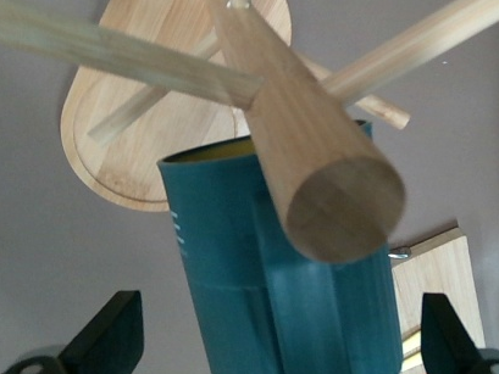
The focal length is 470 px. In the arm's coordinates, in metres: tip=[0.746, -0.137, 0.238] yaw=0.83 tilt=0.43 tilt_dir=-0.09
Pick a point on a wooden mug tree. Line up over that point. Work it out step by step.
Wooden mug tree: at (338, 194)
Going straight down, the gripper lands at: (281, 320)
Gap right in the picture: about 0.003 m
Gap up in the picture: about 0.080 m
Picture right, in the arm's axes = (cos(yaw), sin(yaw)) = (cos(0.83), sin(0.83)) = (0.675, 0.738)
Picture up, in the arm's axes = (-sin(yaw), cos(yaw)) = (-0.738, 0.675)
Move = gap right * picture right + gap up * picture up = 0.003 * (0.675, 0.738) + 0.080 * (-0.738, 0.675) = (-0.057, 0.056) m
New position = tip + move = (0.746, -0.137) + (-0.057, 0.056) = (0.689, -0.081) m
Length of the move = sqrt((-0.057)^2 + 0.056^2) = 0.080 m
Already lined up (within 0.02 m)? 0.080 >= 0.02, so no
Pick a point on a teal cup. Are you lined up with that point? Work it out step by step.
Teal cup: at (300, 331)
Going straight down, the gripper lands at: (281, 320)
Gap right in the picture: about 0.001 m
Gap up in the picture: about 0.018 m (as if seen from straight overhead; perspective puts the point's pixel below the landing spot)
Picture right, in the arm's axes = (cos(yaw), sin(yaw)) = (cos(0.83), sin(0.83)) = (0.675, 0.738)
Picture up, in the arm's axes = (-sin(yaw), cos(yaw)) = (-0.738, 0.675)
Move = gap right * picture right + gap up * picture up = 0.001 * (0.675, 0.738) + 0.018 * (-0.738, 0.675) = (-0.013, 0.013) m
New position = tip + move = (0.746, -0.137) + (-0.013, 0.013) = (0.733, -0.124) m
Length of the move = sqrt((-0.013)^2 + 0.013^2) = 0.018 m
Lined up (within 0.02 m)? 0.018 < 0.02, so yes
